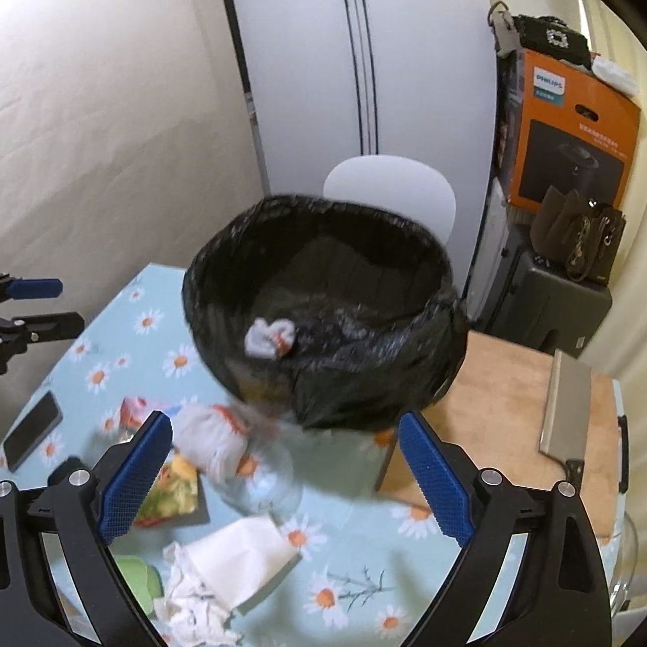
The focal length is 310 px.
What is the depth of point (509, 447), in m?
0.260
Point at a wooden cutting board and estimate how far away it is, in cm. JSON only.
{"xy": [506, 398], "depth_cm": 30.0}
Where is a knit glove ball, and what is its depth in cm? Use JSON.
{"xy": [269, 338], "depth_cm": 36.8}
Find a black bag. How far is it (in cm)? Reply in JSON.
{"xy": [332, 398], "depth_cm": 18.4}
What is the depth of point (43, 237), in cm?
43.0
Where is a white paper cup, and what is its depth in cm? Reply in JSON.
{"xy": [242, 552], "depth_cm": 22.1}
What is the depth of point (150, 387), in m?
0.421
